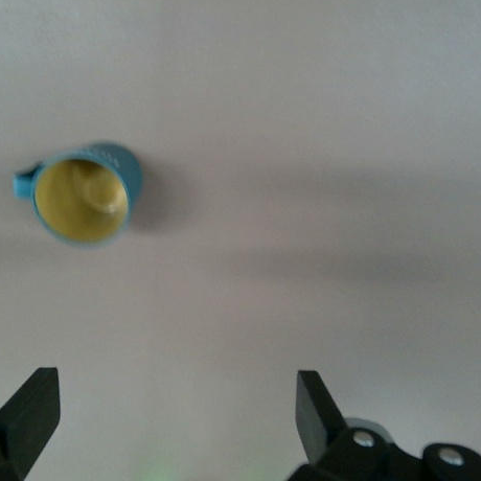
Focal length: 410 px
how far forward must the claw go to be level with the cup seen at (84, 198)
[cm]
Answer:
28.2 centimeters
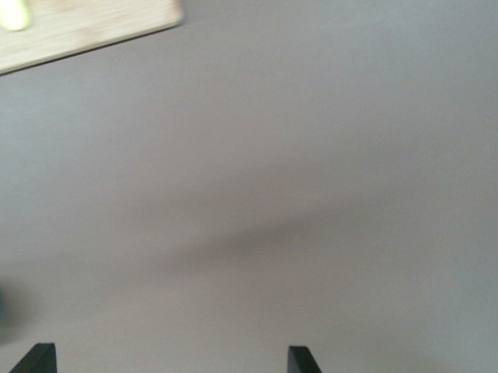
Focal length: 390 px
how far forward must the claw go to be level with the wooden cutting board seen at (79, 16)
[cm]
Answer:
26.6 centimeters
